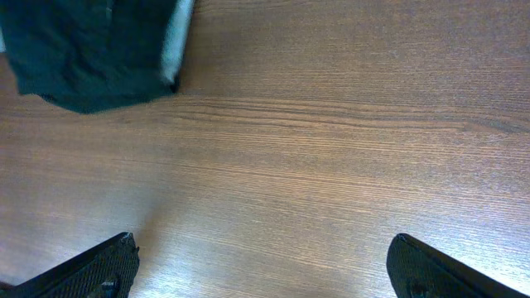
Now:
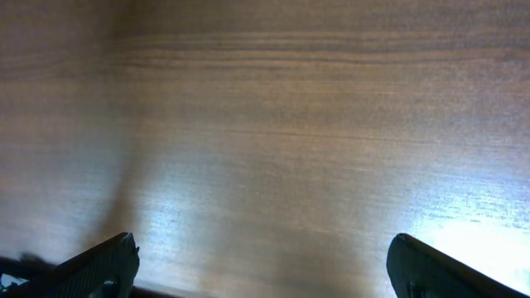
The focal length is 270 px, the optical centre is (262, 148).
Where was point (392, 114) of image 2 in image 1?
[383, 166]
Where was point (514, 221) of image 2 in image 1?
[492, 263]
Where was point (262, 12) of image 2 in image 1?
[286, 86]
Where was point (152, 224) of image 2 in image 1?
[170, 255]
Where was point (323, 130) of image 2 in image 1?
[329, 176]
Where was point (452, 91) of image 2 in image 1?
[429, 151]
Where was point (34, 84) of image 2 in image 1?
[94, 127]
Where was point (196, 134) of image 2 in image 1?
[223, 174]
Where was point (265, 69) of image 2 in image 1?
[285, 127]
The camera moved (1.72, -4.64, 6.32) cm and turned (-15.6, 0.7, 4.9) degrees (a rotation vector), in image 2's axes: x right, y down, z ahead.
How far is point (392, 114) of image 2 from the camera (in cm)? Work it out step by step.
In image 1: (383, 166)
Lens distortion: small
Corrected for the turn = (383, 166) rotated by (15.6, -0.7, -4.9) degrees = (380, 81)
Parallax in y = 81 - 114 = -33 px
Pixels from centre = 81 - 148 = -67 px
Depth = (focal length × move down - pixels from centre × move ahead) / parallax = (270 × (-4.64) - (-67) × 6.32) / (-33) = (-1252.8 - (-423.44)) / (-33) = -829.36 / (-33) = 25.1 cm
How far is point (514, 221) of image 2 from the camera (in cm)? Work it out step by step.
In image 1: (492, 263)
Lens distortion: small
Corrected for the turn = (492, 263) rotated by (15.6, -0.7, -4.9) degrees = (477, 165)
Parallax in y = 165 - 221 = -56 px
Pixels from centre = 165 - 148 = 17 px
Depth = (focal length × move down - pixels from centre × move ahead) / parallax = (270 × (-4.64) - 17 × 6.32) / (-56) = (-1252.8 - 107.44) / (-56) = -1360.24 / (-56) = 24.3 cm
